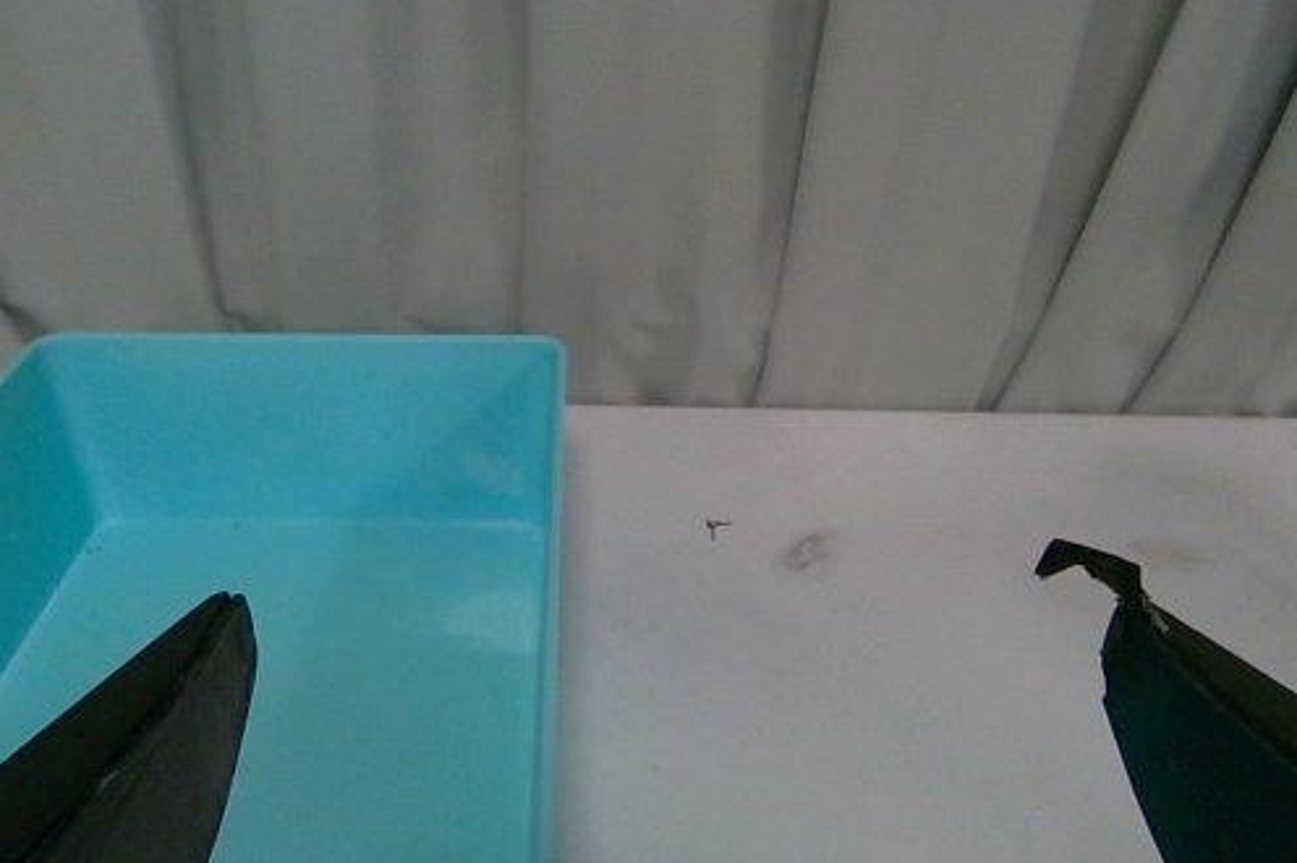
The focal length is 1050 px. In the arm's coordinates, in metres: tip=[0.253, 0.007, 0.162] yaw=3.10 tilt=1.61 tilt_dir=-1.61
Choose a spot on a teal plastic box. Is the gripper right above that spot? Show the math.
Teal plastic box: pixel (351, 482)
Where the gripper would land: below the picture
Error right in the picture ~ -0.105 m
Error up in the picture ~ 0.342 m
Picture right, in the arm's axes = (cos(yaw), sin(yaw)) = (cos(3.10), sin(3.10)) = (-0.999, 0.042)
Picture up, in the arm's axes = (-sin(yaw), cos(yaw)) = (-0.042, -0.999)
Move = error right * picture right + error up * picture up = -0.105 * (-0.999, 0.042) + 0.342 * (-0.042, -0.999) = (0.091, -0.346) m
Target = tip + move = (0.253, 0.007) + (0.091, -0.346) = (0.344, -0.339) m
Distance to move = sqrt(0.091**2 + (-0.346)**2) = 0.358 m
Lined up (within 0.02 m)? 0.358 >= 0.02, so no
